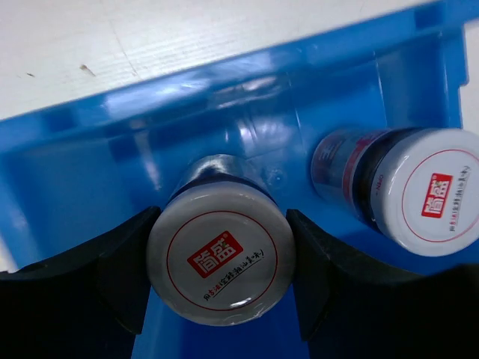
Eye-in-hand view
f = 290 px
**Question:** How far from the camera would you say the white lid at 221,256 is?
**Answer:** around 11.3 centimeters

**Question:** What's the distance from my viewpoint to the glossy blue plastic bin?
**Answer:** around 20.5 centimeters

**Question:** The white lid at 221,256 width?
**Answer:** around 5.7 centimeters

